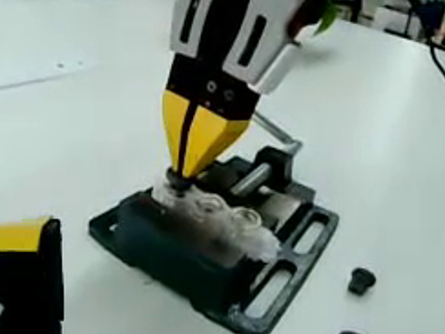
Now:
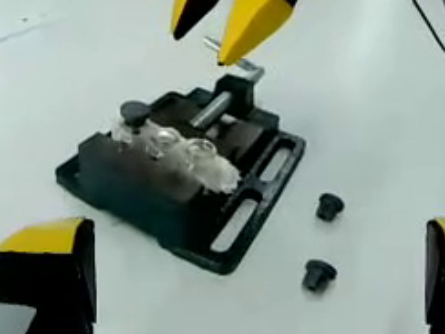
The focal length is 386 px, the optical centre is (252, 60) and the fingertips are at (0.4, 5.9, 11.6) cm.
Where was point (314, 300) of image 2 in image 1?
out of view
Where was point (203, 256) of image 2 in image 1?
[237, 321]
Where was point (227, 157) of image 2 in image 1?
[269, 228]
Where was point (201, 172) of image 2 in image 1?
[244, 240]
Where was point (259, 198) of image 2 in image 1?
[293, 268]
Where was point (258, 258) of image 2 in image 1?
[290, 326]
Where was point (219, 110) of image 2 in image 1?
[259, 181]
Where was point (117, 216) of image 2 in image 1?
[151, 275]
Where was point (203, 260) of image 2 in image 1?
[236, 325]
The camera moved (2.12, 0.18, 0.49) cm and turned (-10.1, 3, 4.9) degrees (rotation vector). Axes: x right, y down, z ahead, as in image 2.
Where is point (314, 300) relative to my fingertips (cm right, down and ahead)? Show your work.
Match in image 1: out of view, so can't triangulate
Estimated depth ≈ 19.1 cm
Right of the camera ≈ 3.6 cm
Down from the camera ≈ 14.0 cm
From the fingertips = (right, down, depth) − fingertips = (3.6, 14.0, 19.1) − (0.4, 5.9, 11.6) = (3.2, 8.1, 7.5) cm
If I closed now, would that point be between the fingertips? no
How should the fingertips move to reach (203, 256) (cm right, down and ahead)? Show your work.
Match in image 1: (237, 321)
Lens distortion: too large to triangulate
Estimated depth ≈ 20.0 cm
Right of the camera ≈ -2.8 cm
Down from the camera ≈ 11.3 cm
From the fingertips = (right, down, depth) − fingertips = (-2.8, 11.3, 20.0) − (0.4, 5.9, 11.6) = (-3.2, 5.4, 8.4) cm
If I closed now, would that point be between the fingertips? no
